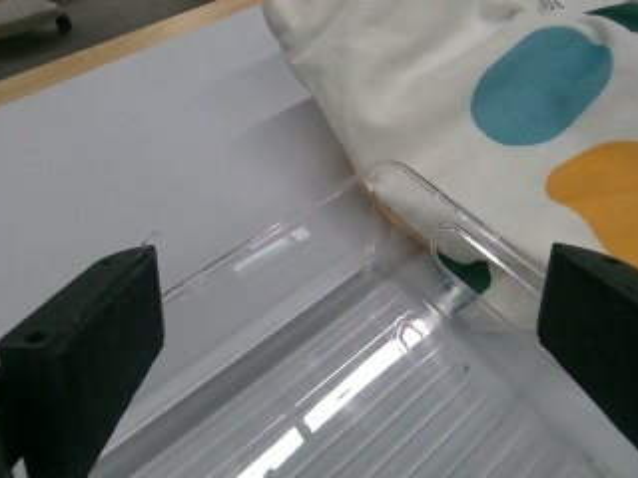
Query: what is distance of the spot at pixel (260,52) to the camera
In inches, please.
Result: 15
Query: I'm trying to tell which is farther from the camera, the spot at pixel (168,261) or the spot at pixel (58,102).
Result: spot at pixel (58,102)
Query: How far off is the spot at pixel (290,419) from whoever took this picture? In inches, please.
Result: 8
